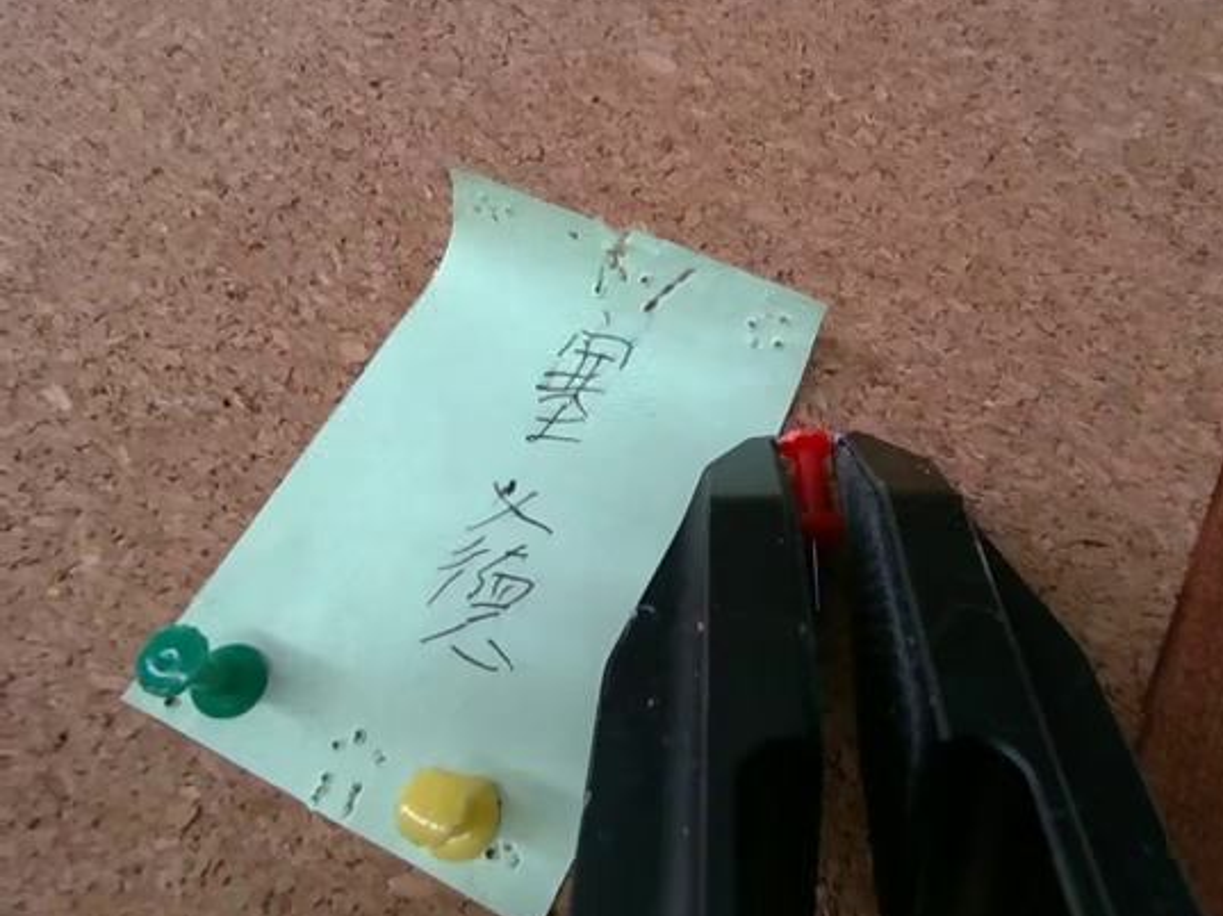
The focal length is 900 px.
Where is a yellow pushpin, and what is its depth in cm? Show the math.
Pixel: (449, 812)
Endpoints: (397, 808), (500, 823)
Span in the image = sqrt((500 - 397)^2 + (823 - 808)^2) = 104 px
True span ≈ 1.0 cm
Depth = focal length * true span / span in the image = 900 * 1.0 / 104 = 8.7 cm
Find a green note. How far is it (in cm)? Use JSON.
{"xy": [511, 591], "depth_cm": 9.9}
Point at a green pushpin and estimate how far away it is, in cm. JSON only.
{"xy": [201, 675], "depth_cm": 8.6}
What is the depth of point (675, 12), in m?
0.144
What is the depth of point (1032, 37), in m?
0.143
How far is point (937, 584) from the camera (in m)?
0.069
